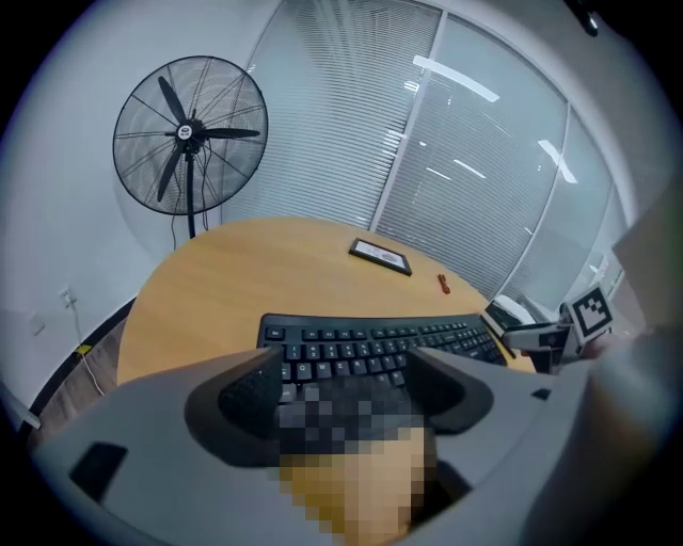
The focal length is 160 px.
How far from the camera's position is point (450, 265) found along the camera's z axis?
2.864ft

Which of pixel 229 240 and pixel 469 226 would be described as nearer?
pixel 229 240

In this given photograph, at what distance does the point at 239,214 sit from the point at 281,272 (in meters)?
0.954

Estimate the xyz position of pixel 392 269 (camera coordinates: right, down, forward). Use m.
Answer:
(0.145, -0.008, 0.458)

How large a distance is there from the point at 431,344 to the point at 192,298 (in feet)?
1.133

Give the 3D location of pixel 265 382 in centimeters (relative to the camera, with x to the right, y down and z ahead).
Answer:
(-3.7, 5.3, 6.4)

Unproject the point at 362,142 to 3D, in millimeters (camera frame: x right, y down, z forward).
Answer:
(98, -642, 666)

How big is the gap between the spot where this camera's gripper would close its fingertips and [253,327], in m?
0.140

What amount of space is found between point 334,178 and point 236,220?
2.404 feet

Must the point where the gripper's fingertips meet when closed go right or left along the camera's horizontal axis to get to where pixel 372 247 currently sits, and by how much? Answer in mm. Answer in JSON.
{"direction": "right", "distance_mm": 98}

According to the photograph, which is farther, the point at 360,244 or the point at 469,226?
the point at 469,226

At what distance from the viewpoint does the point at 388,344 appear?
0.186 metres

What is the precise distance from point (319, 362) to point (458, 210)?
962 millimetres

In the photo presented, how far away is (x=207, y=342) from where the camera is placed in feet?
0.463

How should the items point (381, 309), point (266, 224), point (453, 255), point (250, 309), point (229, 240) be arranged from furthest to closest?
point (453, 255), point (266, 224), point (229, 240), point (381, 309), point (250, 309)

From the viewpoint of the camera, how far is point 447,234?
0.795m

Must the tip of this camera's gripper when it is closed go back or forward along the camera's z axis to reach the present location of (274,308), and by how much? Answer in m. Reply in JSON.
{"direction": "forward", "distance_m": 0.109}

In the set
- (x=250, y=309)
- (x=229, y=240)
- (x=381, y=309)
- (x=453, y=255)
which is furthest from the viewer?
(x=453, y=255)

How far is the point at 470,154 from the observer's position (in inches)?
22.69

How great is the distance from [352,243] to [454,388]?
0.494 m

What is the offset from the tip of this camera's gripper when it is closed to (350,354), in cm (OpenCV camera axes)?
(0.1, 3.7, 5.5)

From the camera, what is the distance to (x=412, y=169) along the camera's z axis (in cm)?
68.4

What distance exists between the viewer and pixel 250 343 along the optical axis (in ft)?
0.532

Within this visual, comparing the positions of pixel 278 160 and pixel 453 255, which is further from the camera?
pixel 453 255

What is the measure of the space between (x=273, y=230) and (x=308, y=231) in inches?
4.65

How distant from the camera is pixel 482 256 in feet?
2.634

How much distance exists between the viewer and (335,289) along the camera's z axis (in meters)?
0.301
